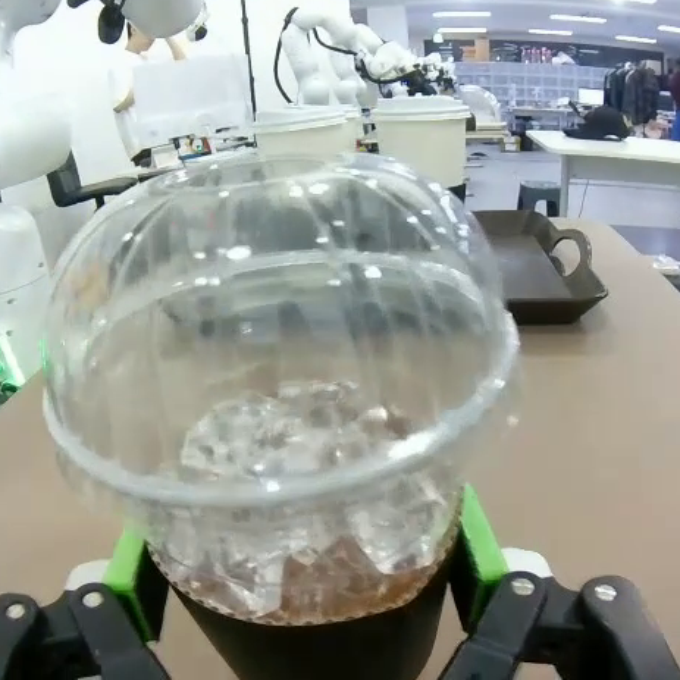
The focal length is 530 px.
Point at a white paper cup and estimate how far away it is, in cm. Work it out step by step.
Pixel: (420, 129)
Opposite edges: (377, 137), (464, 143)
Size in pixels = sqrt((464 - 377)^2 + (143 - 137)^2) = 87 px
Physical size ≈ 9.5 cm
Distance = focal length * physical size / size in pixels = 530 * 9.5 / 87 = 57.9 cm
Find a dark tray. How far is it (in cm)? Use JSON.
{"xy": [563, 304], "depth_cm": 39.9}
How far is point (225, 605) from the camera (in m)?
0.08
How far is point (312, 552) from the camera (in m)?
0.08
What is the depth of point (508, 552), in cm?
10.1
